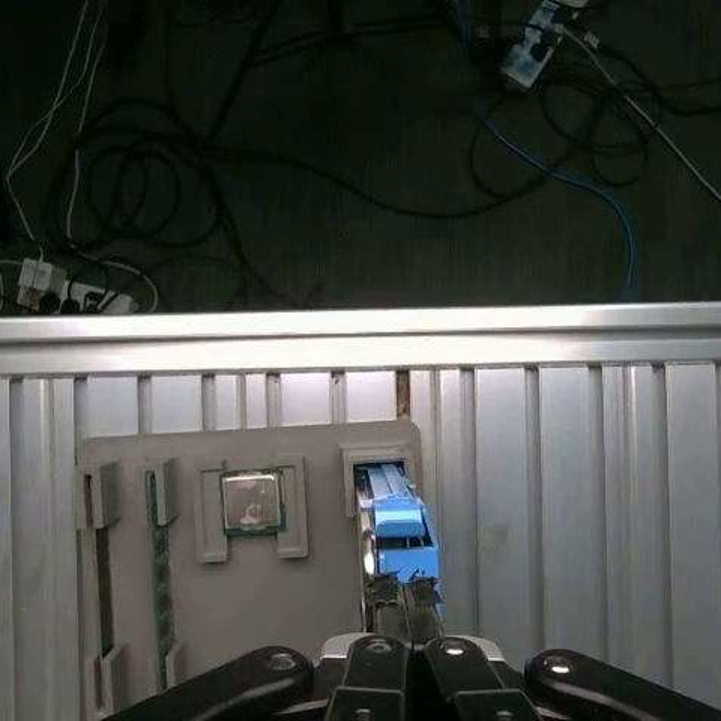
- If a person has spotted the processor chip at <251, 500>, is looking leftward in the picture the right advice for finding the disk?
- no
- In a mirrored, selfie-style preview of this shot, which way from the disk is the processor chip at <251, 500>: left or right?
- right
